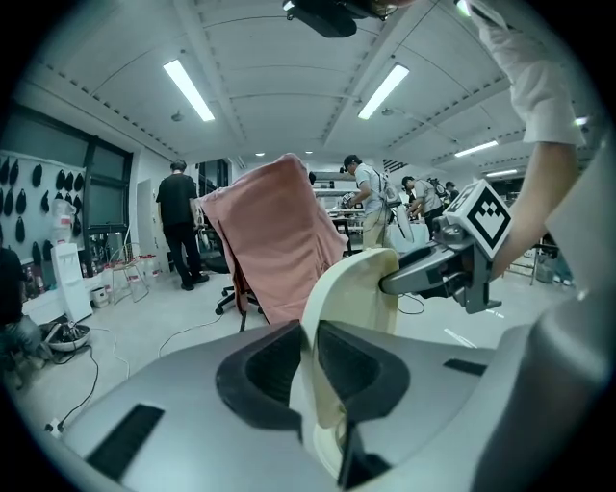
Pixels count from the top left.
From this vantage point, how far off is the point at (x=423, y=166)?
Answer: Roughly 377.7 centimetres.
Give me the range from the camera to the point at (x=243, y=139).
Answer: Roughly 271.0 centimetres.
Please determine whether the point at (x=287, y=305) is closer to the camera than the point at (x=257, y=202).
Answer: No.
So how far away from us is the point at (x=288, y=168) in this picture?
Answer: Roughly 38.1 centimetres.
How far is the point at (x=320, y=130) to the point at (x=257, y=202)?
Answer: Roughly 357.1 centimetres.
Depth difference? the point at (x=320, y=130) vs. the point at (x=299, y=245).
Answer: Roughly 232.7 centimetres.
